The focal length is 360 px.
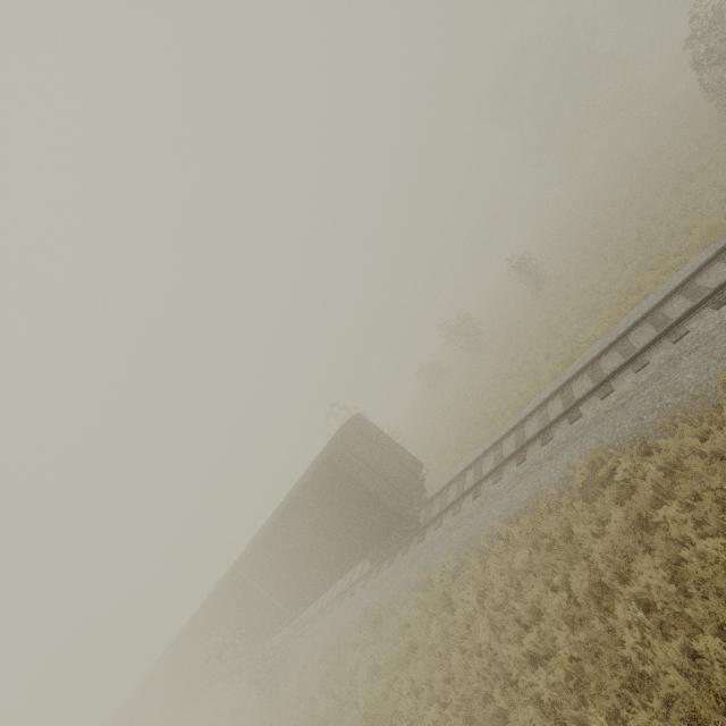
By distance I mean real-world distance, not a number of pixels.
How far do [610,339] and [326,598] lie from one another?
18296 mm

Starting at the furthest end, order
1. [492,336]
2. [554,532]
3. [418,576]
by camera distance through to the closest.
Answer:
[492,336] > [418,576] > [554,532]

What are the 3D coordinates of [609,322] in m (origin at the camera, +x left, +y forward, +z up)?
(-8.44, 12.41, 1.38)

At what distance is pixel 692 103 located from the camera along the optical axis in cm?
2359

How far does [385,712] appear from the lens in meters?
9.16

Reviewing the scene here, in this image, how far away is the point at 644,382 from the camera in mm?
8805

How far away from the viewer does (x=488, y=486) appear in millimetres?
12016

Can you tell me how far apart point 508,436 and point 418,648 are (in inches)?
283

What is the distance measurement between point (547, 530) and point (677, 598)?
319cm

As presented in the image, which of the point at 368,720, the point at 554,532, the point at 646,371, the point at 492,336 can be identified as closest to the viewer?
the point at 554,532

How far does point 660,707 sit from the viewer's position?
492cm

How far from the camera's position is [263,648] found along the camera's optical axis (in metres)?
18.7

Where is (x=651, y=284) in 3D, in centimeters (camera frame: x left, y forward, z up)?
(-974, 1224, 266)

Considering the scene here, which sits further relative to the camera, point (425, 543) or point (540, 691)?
point (425, 543)

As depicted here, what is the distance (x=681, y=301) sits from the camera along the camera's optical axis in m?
9.64

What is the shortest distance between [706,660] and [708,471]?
9.85 ft

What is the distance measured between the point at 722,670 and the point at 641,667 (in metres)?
1.05

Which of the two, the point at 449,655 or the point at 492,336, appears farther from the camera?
the point at 492,336

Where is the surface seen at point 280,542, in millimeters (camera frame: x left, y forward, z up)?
(3561, 15719, -7786)

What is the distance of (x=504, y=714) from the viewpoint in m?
6.78

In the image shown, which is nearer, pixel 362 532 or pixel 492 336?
pixel 362 532
